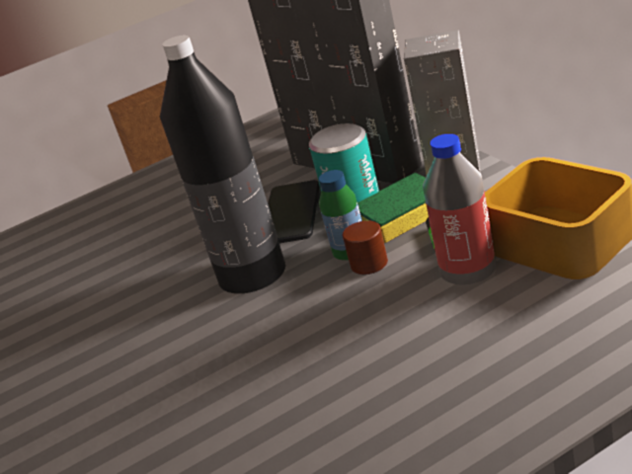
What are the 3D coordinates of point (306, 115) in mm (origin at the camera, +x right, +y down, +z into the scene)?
(-13, -173, 1309)

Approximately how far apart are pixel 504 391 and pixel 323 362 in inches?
7.81

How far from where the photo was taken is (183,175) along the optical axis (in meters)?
1.059

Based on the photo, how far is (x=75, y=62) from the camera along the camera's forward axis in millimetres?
5195

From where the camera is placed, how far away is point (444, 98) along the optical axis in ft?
3.805

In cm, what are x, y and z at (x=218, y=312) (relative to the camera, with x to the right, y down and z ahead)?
(-11.6, 9.0, 110.4)

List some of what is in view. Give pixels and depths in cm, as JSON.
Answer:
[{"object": "box", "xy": [440, 93], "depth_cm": 115.7}, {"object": "bottle", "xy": [337, 209], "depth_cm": 109.7}]

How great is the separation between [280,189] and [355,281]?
272 mm

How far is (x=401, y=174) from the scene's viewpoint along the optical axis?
1.262 m

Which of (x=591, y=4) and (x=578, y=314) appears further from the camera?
(x=591, y=4)

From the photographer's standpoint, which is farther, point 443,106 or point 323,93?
point 323,93

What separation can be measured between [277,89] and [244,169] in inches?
11.67

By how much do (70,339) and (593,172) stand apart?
2.138ft

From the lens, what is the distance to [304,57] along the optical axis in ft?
4.093

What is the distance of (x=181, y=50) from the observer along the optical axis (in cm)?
99.5

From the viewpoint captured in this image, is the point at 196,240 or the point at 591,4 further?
the point at 591,4

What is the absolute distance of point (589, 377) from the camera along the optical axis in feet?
2.847

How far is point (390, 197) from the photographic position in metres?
1.178
